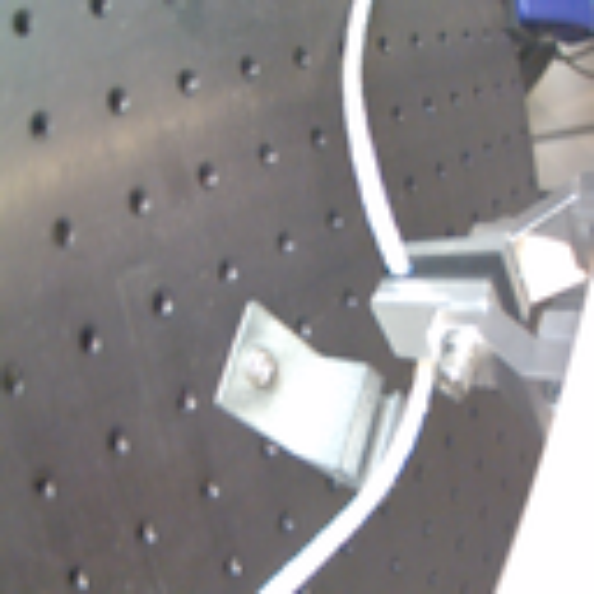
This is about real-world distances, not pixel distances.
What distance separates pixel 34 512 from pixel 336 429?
9.8 centimetres

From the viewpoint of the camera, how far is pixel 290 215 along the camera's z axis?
0.588 ft

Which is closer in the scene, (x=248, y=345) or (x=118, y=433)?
(x=118, y=433)

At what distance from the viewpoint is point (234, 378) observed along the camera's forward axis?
16.3cm

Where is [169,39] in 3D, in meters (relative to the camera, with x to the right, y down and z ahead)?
(-0.041, -0.064, 0.150)

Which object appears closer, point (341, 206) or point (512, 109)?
point (341, 206)

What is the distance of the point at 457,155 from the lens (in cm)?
24.0

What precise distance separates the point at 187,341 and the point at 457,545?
0.588 ft

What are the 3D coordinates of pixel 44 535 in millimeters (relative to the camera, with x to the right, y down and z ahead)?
(-74, 52, 128)

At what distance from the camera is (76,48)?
0.133 meters

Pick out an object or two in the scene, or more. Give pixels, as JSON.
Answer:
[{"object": "cable", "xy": [364, 164]}]

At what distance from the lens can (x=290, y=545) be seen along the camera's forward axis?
181 mm

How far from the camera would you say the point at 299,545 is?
18.3 centimetres

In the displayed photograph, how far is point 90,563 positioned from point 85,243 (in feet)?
0.242

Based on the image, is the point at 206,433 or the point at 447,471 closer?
the point at 206,433

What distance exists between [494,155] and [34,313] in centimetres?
24.0

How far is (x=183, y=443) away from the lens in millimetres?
155

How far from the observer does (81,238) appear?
5.33 inches
